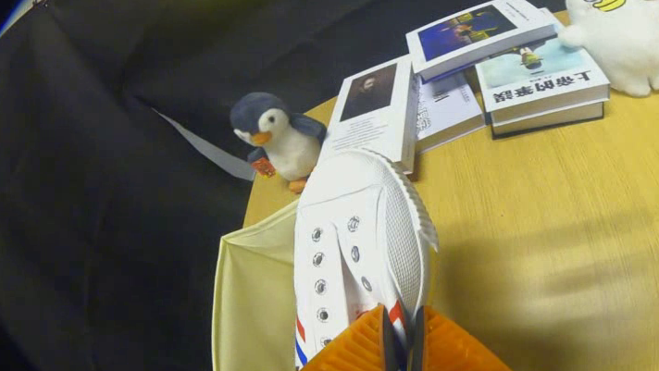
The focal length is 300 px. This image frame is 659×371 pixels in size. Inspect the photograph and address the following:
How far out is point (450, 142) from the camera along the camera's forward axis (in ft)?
1.431

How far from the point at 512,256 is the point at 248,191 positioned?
1043mm

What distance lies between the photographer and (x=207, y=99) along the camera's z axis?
3.018 feet

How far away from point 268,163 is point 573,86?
554 mm

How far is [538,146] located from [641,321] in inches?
11.39

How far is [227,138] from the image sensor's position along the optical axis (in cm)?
108.6

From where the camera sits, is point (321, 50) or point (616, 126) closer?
point (616, 126)

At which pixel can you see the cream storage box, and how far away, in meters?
(252, 309), 0.389 meters

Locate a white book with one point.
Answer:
[375, 110]

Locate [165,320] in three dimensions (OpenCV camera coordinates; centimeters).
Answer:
(-55.0, 46.2, 76.4)

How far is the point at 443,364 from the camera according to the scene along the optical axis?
0.082 meters

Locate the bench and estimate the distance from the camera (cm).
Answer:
(636,235), 19.3 cm

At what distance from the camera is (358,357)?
0.312 ft

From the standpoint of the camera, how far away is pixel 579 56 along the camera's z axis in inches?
10.32

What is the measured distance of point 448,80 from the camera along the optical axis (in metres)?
0.469

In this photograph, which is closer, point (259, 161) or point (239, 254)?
point (239, 254)

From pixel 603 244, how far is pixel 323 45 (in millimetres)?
750

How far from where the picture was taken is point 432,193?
1.365 feet

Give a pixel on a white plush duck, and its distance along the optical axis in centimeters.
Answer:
(622, 36), 18.9 centimeters

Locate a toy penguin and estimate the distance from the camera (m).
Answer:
(277, 138), 0.542 m

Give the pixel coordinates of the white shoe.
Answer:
(358, 235)

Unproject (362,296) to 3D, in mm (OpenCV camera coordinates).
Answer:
(15, 65, 146)

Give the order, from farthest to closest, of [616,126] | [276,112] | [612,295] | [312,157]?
[312,157] → [276,112] → [616,126] → [612,295]
